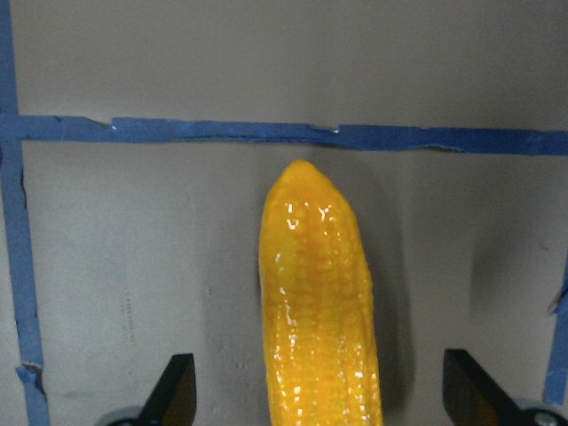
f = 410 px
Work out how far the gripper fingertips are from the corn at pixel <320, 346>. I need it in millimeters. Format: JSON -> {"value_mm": 26}
